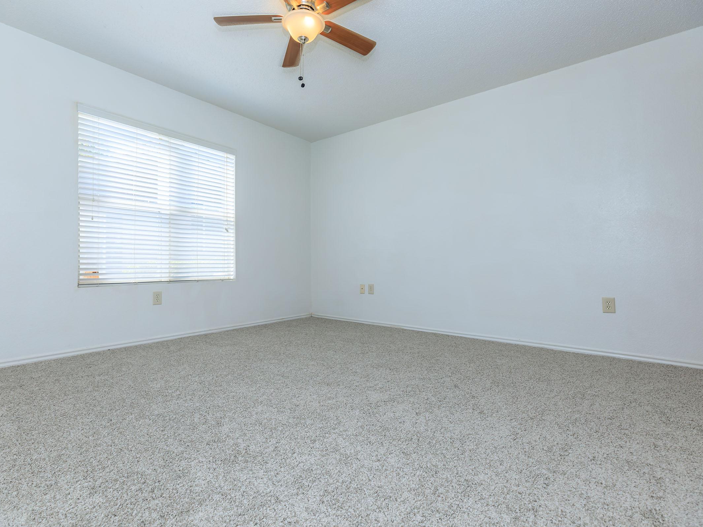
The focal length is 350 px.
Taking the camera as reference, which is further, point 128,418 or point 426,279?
point 426,279

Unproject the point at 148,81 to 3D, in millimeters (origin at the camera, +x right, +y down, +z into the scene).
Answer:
(-1729, -1546, 2872)

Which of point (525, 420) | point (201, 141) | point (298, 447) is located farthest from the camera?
point (201, 141)

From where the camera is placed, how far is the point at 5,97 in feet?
7.10

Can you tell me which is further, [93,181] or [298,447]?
[93,181]

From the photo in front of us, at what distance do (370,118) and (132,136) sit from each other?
2.27 m

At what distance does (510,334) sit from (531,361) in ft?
2.02

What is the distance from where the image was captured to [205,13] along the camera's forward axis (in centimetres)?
208

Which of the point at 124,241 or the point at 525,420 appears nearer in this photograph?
the point at 525,420

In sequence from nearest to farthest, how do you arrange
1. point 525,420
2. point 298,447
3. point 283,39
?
point 298,447 → point 525,420 → point 283,39

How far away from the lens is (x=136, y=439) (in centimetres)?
126

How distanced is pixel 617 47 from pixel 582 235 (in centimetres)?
135

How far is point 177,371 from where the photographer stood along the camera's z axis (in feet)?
6.88

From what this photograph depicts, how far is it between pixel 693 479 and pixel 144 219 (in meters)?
3.47

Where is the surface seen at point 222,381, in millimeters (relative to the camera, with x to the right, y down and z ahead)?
(-736, 671, 1932)

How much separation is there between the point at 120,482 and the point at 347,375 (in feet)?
4.12

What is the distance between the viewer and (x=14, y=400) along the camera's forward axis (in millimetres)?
1616

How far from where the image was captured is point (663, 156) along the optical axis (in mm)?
2444

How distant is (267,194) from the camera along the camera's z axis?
3.89m

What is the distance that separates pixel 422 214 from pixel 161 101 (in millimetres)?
2612

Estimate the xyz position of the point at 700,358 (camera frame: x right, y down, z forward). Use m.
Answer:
(2.25, 0.62, 2.33)

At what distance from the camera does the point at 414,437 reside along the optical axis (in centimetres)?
132

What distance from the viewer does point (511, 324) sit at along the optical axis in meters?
3.01
